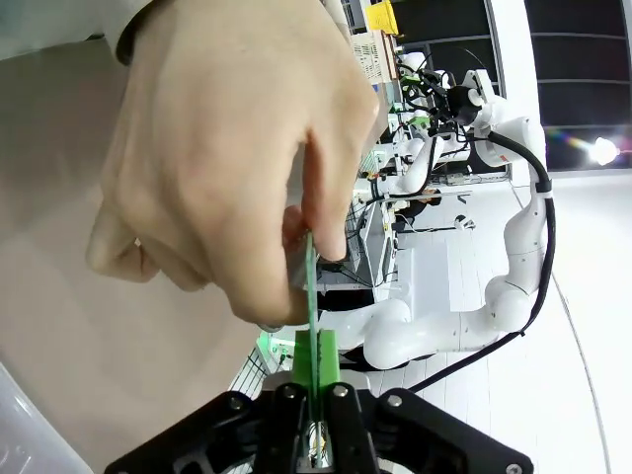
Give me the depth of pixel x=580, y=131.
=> Along the camera's viewing axis, pixel x=580, y=131 is 4.082 meters out.
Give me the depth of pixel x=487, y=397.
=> Along the camera's viewing axis, pixel x=487, y=397 is 2.410 meters out.
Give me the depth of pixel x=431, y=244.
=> Along the camera's viewing axis, pixel x=431, y=244 is 2.392 meters out.
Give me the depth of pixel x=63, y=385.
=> Along the camera's viewing axis, pixel x=63, y=385 is 0.300 meters out.
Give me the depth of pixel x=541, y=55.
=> Along the camera's viewing axis, pixel x=541, y=55 is 3.770 meters out.
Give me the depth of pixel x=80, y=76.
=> Along the camera's viewing axis, pixel x=80, y=76 is 0.333 meters out.
